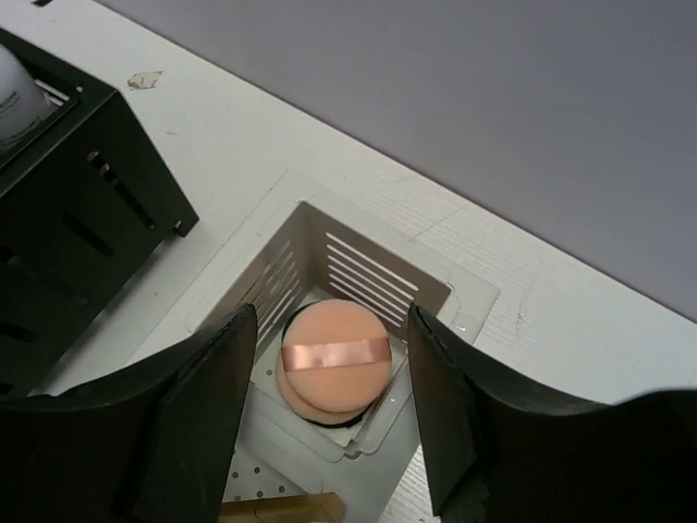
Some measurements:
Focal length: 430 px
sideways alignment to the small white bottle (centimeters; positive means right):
-15.5
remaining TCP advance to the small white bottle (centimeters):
11.3
